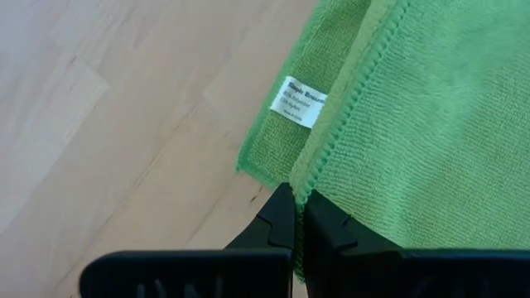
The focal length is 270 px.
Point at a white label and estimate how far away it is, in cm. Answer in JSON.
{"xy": [299, 104], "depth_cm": 14.4}
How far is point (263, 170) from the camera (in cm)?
15.0
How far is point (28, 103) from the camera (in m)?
0.16
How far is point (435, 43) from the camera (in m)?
0.13
